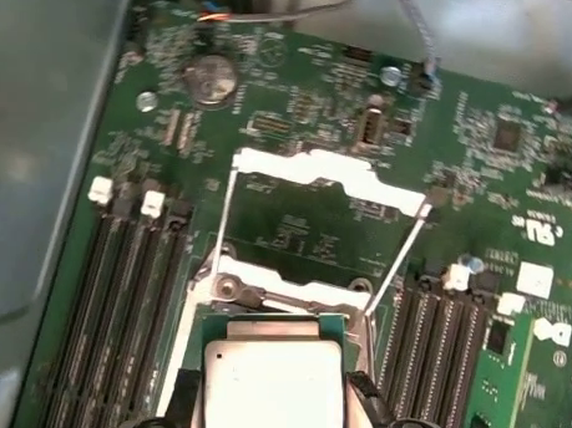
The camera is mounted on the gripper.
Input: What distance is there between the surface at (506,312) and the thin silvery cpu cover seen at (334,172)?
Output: The distance is about 9.1 centimeters.
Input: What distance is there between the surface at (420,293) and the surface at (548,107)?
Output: The distance is about 9.5 centimeters.
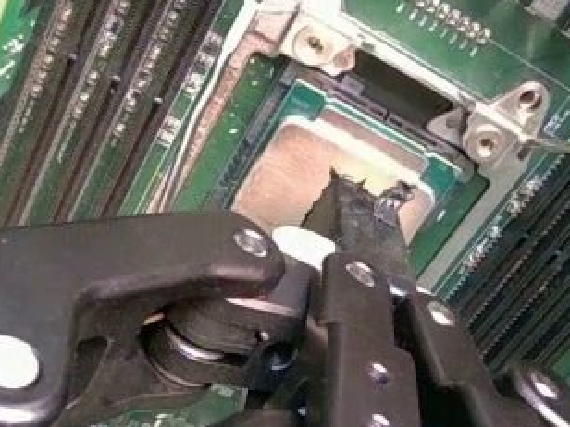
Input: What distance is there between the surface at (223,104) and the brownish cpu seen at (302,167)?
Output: The distance is about 2.3 centimeters.
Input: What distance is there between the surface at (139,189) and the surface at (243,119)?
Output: The distance is about 3.1 centimeters.
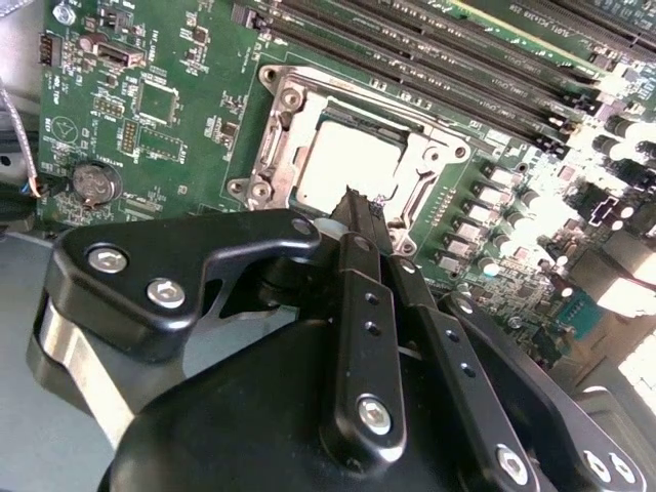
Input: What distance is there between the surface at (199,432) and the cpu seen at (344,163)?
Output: The distance is about 14.8 centimeters.
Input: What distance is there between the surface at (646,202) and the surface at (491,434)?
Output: The distance is about 19.3 centimeters.
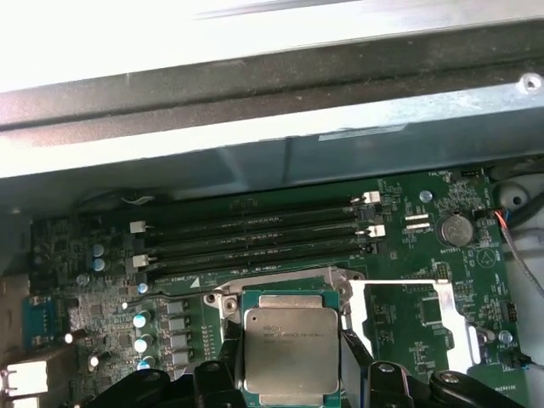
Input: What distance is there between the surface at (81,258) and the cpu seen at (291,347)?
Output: The distance is about 15.5 centimeters.
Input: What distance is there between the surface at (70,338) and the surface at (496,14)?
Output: The distance is about 37.5 centimeters.
